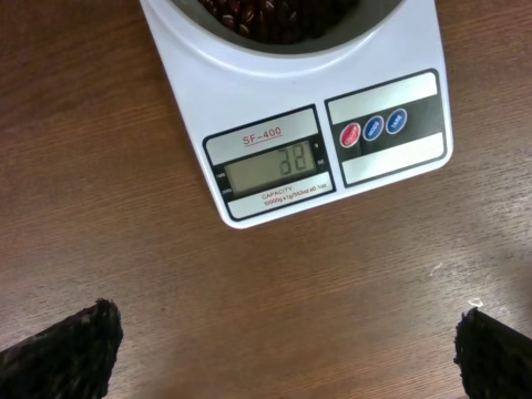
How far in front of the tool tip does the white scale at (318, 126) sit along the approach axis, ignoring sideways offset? 13.8 cm
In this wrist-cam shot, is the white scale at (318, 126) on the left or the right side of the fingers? right
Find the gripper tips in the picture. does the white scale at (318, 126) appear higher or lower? higher
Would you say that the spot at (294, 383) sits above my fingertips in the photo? no
